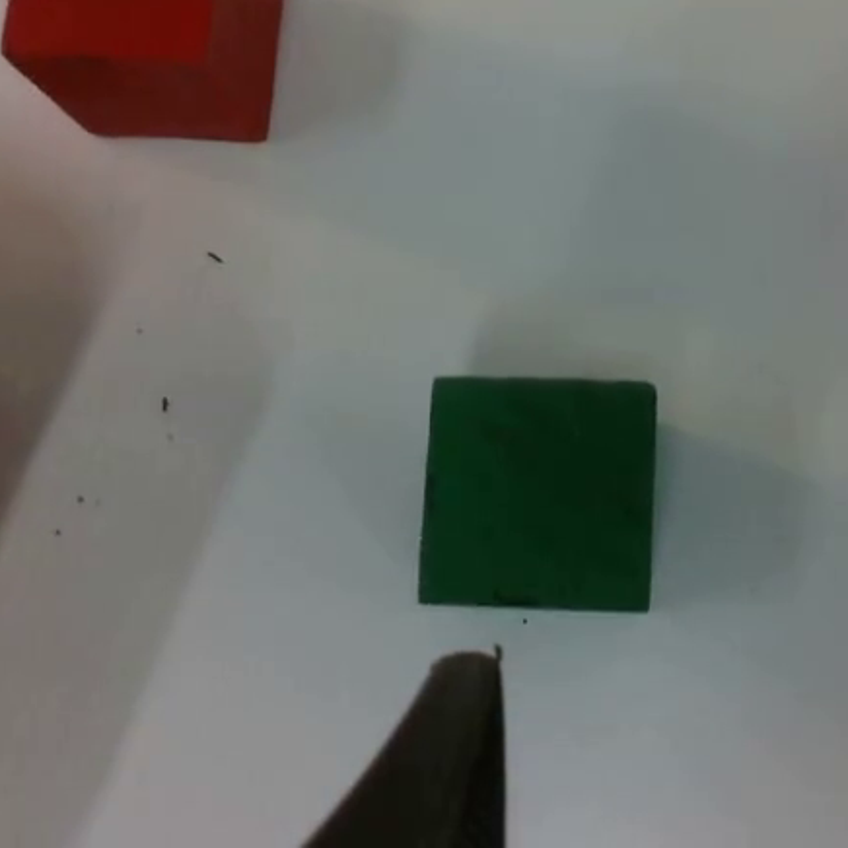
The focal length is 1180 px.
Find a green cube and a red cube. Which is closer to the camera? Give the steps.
Green cube: at (537, 493), depth: about 24.6 cm
Red cube: at (142, 14), depth: about 27.4 cm
Comparison: 24.6 < 27.4
Answer: green cube
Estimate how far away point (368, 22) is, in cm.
32.5
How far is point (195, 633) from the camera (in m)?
0.30
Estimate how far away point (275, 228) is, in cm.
31.6
